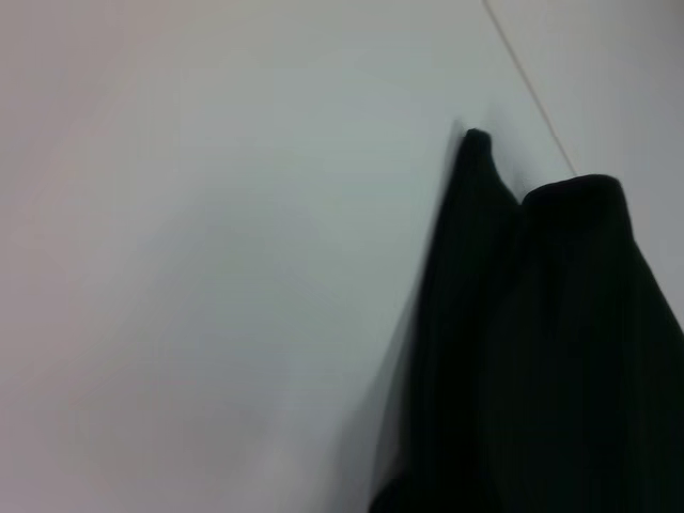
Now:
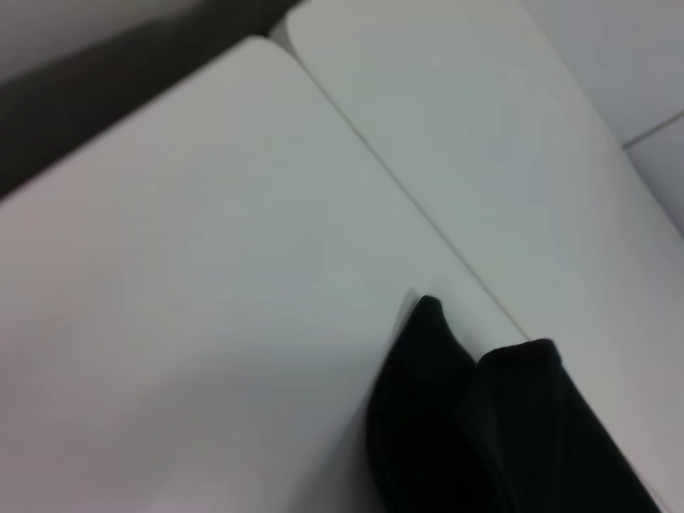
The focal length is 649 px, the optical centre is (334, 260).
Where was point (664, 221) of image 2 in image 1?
out of view
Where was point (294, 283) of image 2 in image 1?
out of view
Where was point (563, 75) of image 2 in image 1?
out of view
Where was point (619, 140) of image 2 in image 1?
out of view
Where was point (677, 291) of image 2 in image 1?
[668, 54]
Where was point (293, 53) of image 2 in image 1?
out of view
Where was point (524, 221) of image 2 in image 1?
out of view
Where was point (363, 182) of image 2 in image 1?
out of view
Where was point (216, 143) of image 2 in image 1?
out of view
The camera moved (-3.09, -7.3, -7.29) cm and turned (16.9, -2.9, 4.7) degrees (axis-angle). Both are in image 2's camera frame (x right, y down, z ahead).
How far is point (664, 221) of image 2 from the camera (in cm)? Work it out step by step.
In image 1: out of view, so can't triangulate
Depth by eye ≈ 89.1 cm
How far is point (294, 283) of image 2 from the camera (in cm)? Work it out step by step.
In image 1: out of view, so can't triangulate
Depth by eye ≈ 28.5 cm
